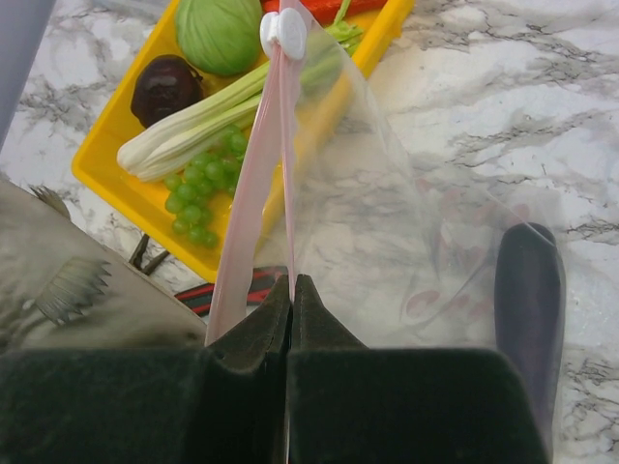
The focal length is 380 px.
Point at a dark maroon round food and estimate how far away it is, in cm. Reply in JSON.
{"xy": [168, 87], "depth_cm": 40.1}
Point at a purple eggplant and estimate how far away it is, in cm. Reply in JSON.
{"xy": [529, 282], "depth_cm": 31.4}
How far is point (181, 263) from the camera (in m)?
0.435
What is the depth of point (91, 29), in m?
0.551
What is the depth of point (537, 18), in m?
0.365
